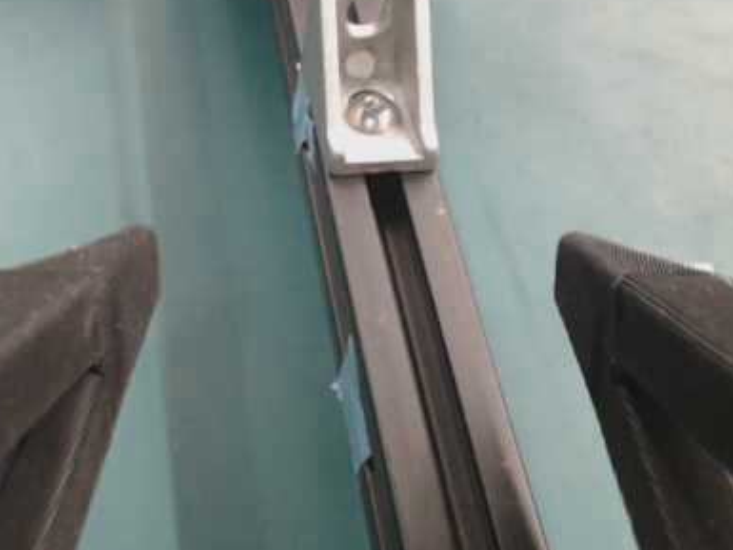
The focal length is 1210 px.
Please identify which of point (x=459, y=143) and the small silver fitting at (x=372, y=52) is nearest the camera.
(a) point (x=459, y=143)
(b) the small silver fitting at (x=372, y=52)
b
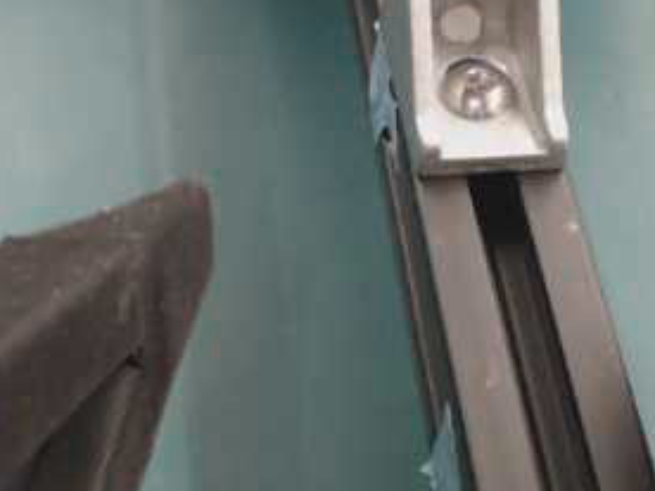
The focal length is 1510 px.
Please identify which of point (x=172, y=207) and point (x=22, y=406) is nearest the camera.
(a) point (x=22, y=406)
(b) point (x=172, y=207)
a
